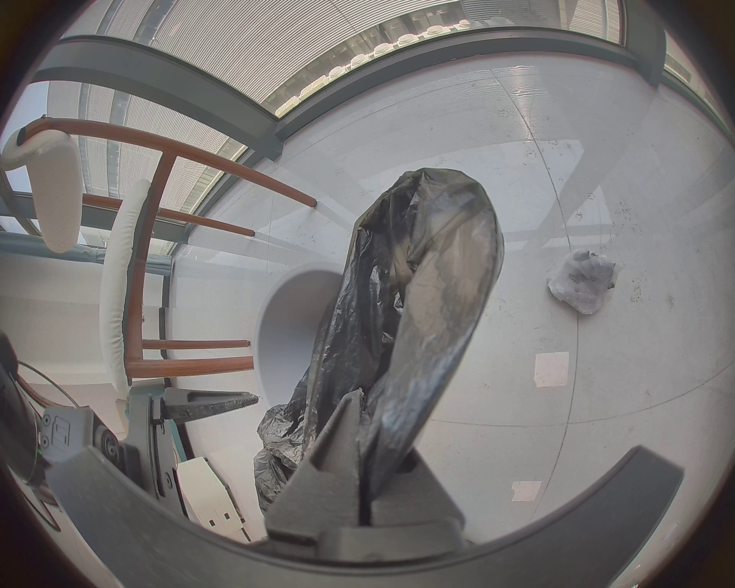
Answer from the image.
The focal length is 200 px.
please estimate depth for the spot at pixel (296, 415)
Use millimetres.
Roughly 174mm from the viewpoint.

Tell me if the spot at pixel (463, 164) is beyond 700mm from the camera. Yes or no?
No.

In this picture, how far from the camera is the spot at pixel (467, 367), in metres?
That's 0.326m.

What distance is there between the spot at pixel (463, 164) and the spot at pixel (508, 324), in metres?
My estimate is 0.329m.

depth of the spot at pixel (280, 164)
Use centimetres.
Somewhere near 65.9cm.

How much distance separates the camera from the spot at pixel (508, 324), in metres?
About 0.297m from the camera.

